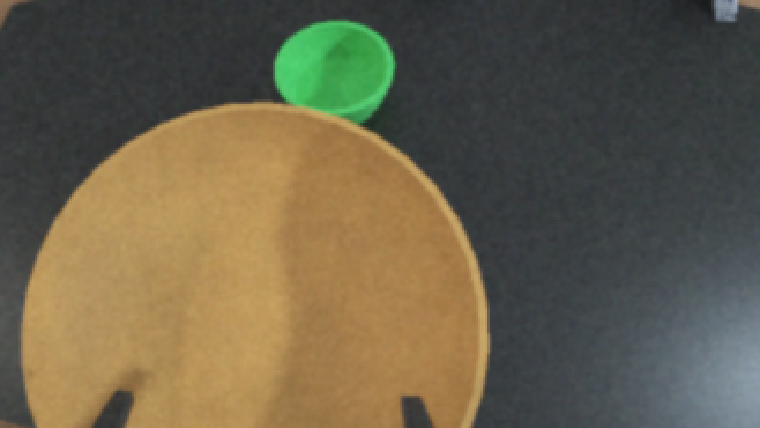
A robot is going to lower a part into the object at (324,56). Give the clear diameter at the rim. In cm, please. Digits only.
5.1
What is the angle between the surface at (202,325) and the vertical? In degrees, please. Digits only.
90
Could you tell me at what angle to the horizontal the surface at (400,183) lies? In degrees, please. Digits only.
65
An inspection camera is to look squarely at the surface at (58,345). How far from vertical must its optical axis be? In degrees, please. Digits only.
57
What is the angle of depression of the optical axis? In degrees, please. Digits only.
69
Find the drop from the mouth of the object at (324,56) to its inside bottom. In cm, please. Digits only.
1.9
